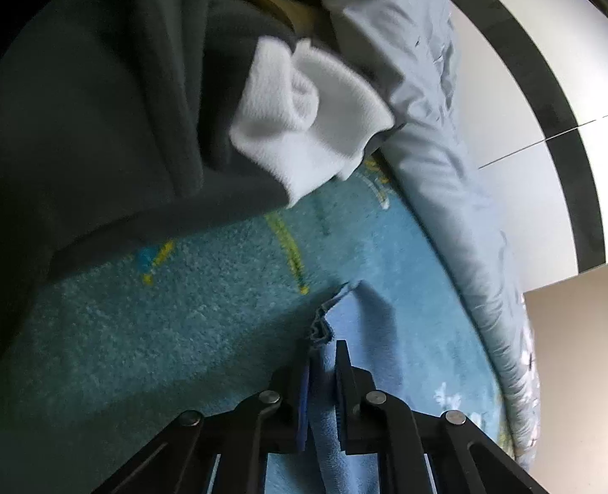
Looking through the camera, the surface at (216, 321) is about 10.2cm away.
The range from the camera to the teal patterned blanket located at (166, 319) is 8.9cm.
From the camera's viewpoint, the farther of the pale blue quilt located at (440, 171) and the blue garment located at (356, 482) is the pale blue quilt.
The distance from the camera to the surface at (484, 279) is 29.6cm.
Of the surface at (410, 249) and the surface at (310, 85), the one with the larger depth is the surface at (410, 249).
The picture puts the surface at (390, 141) at a depth of 24.9cm.
Weighing the surface at (390, 93) against the surface at (288, 130) for camera distance, the nearer is the surface at (288, 130).
